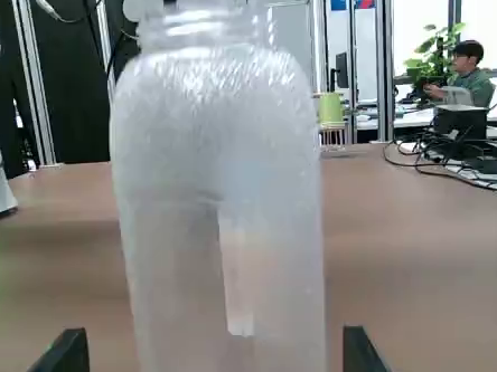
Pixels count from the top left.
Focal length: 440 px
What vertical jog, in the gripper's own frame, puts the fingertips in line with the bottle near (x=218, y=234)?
3.3 cm up
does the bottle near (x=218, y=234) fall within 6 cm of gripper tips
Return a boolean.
true
